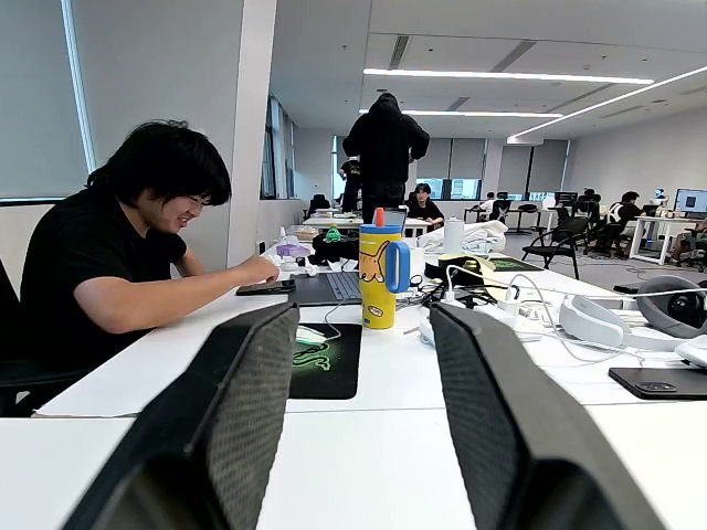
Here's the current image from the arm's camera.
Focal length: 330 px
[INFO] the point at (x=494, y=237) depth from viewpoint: 160.6 cm
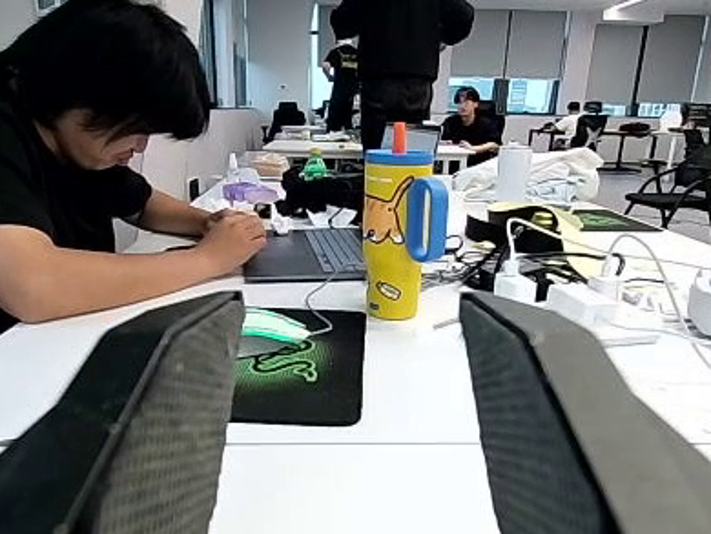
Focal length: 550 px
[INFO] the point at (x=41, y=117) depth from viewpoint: 78.6 cm
